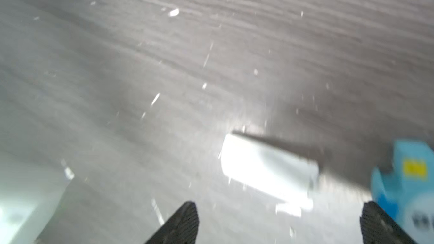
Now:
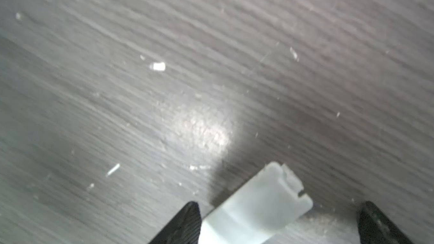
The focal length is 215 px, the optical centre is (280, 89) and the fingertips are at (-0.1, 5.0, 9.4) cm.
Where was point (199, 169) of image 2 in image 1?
[209, 86]
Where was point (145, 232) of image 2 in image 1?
[180, 146]
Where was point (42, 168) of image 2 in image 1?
[113, 109]
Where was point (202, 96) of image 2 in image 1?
[204, 26]
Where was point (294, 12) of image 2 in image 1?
out of view
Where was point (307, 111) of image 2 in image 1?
[278, 17]
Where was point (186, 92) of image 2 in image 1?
[193, 27]
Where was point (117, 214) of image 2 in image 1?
[161, 134]
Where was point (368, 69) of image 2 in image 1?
out of view
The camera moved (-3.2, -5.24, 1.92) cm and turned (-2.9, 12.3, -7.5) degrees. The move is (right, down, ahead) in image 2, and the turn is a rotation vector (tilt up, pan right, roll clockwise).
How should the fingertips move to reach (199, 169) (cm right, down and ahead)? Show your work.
In image 1: (209, 86)
Lens distortion: small
Corrected for the turn = (209, 86) rotated by (2.9, -12.3, 7.5) degrees = (155, 61)
Shift in y = 61 - 169 = -108 px
Pixels from centre = 61 - 89 = -28 px
Depth = (focal length × move down - pixels from centre × move ahead) / shift = (215 × (-5.24) - (-28) × 1.92) / (-108) = (-1126.6 - (-53.76)) / (-108) = -1072.84 / (-108) = 9.9 cm
Right of the camera ≈ -3.8 cm
Down from the camera ≈ 3.5 cm
From the fingertips = (right, down, depth) - fingertips = (-3.8, 3.5, 9.9) - (-0.1, 5.0, 9.4) = (-3.7, -1.5, 0.5) cm
Would the fingertips close on that exact spot? maybe
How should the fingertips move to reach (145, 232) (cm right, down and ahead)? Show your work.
In image 1: (180, 146)
Lens distortion: small
Corrected for the turn = (180, 146) rotated by (2.9, -12.3, 7.5) degrees = (111, 123)
Shift in y = 123 - 232 = -109 px
Pixels from centre = 123 - 89 = 34 px
Depth = (focal length × move down - pixels from centre × move ahead) / shift = (215 × (-5.24) - 34 × 1.92) / (-109) = (-1126.6 - 65.28) / (-109) = -1191.88 / (-109) = 10.9 cm
Right of the camera ≈ -6.8 cm
Down from the camera ≈ 6.8 cm
From the fingertips = (right, down, depth) - fingertips = (-6.8, 6.8, 10.9) - (-0.1, 5.0, 9.4) = (-6.7, 1.8, 1.5) cm
Would the fingertips close on that exact spot? no
